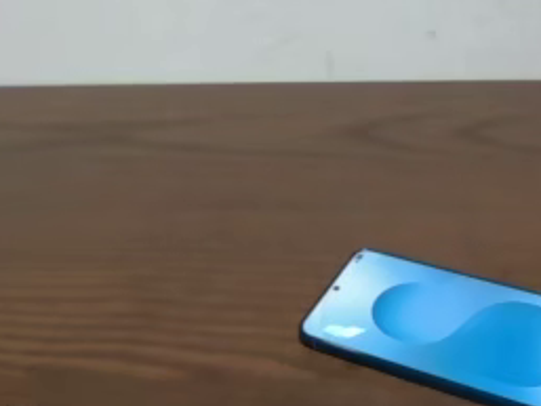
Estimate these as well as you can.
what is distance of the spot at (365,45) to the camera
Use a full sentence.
In this image, the depth of the spot at (365,45) is roughly 581 millimeters.

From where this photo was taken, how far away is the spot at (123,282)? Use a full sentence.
The spot at (123,282) appears at a camera distance of 392 millimeters.

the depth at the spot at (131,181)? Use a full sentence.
The camera depth at the spot at (131,181) is 488 millimeters.

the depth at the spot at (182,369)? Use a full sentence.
From the viewpoint of this photo, the spot at (182,369) is 331 millimeters away.

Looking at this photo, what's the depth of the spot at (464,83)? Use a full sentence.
The depth of the spot at (464,83) is 576 millimeters.

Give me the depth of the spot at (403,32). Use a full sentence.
Measured from the camera, the spot at (403,32) is 570 millimeters away.

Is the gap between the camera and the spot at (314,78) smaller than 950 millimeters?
yes

